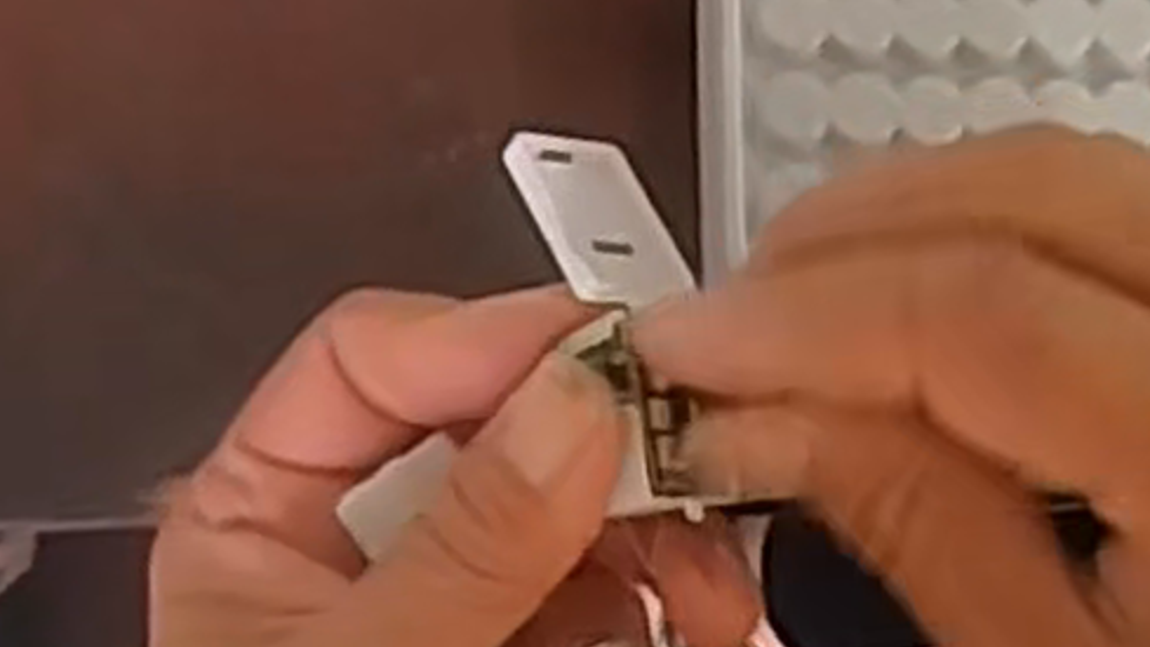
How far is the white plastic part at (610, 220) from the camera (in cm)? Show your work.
Endpoints: (542, 134), (644, 308)
Physical size ≈ 2.8 cm
Apparent size = √((644 - 542)² + (308 - 134)²) = 202 px
Focal length ≈ 1870 px
Depth = focal length × physical size / apparent size = 1870 × 2.8 / 202 = 25.9 cm
